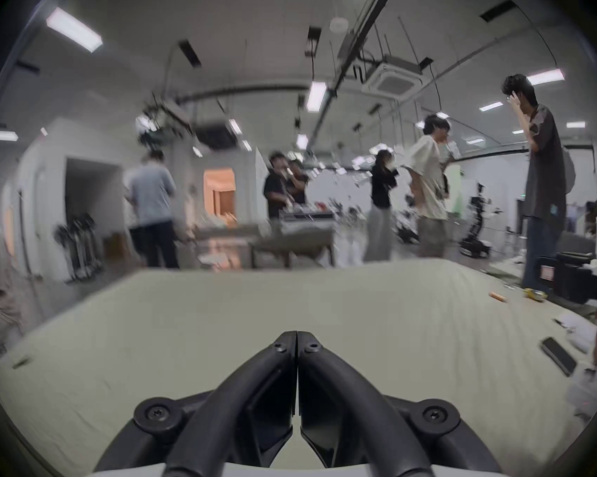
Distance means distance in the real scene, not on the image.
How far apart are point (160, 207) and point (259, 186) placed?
5499 mm

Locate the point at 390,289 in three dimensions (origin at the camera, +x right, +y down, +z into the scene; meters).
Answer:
(0.367, 0.204, 0.723)

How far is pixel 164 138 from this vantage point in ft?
15.843

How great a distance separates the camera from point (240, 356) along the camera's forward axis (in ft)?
1.285

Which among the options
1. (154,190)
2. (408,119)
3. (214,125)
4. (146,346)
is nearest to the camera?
(146,346)

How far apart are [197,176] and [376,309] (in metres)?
7.599

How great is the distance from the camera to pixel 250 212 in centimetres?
691.4

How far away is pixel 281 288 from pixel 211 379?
50.3 cm

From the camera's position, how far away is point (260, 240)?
1366 millimetres

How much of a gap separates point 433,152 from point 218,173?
6.852 m

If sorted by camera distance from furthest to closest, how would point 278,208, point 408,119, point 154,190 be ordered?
1. point 408,119
2. point 278,208
3. point 154,190

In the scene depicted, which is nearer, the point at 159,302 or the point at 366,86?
the point at 159,302

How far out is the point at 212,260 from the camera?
1.812 meters

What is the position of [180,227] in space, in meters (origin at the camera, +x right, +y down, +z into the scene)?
(-3.960, -0.399, 5.953)

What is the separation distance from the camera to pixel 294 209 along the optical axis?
2.240 meters

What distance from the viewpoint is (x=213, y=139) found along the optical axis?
5381 mm

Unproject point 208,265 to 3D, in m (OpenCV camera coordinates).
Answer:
(-0.849, 0.246, 1.742)

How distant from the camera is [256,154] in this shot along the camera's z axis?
6.673 m

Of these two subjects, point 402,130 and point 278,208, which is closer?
point 278,208

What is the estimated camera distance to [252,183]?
6752mm

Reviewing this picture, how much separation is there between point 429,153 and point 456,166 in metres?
4.323

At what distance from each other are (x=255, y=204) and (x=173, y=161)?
10.878 feet

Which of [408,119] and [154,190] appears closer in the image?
[154,190]
